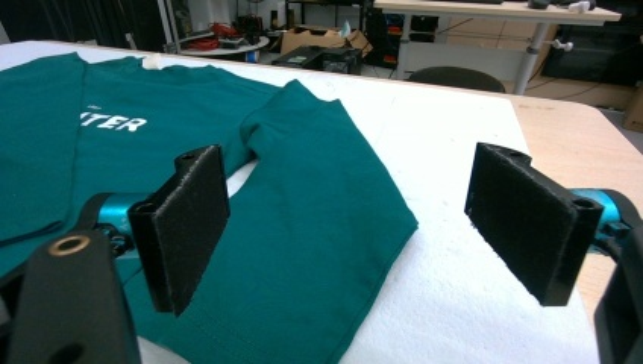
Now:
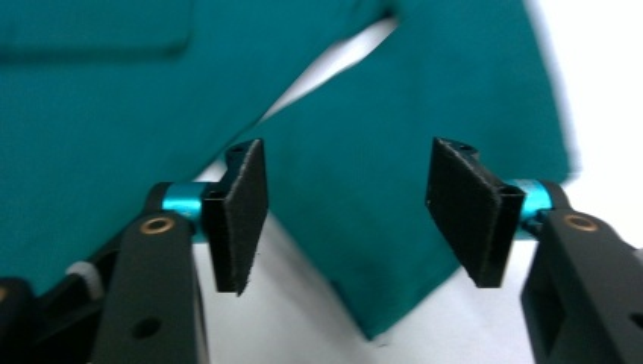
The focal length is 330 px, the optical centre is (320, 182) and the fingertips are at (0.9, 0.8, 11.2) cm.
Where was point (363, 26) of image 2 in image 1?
[232, 169]
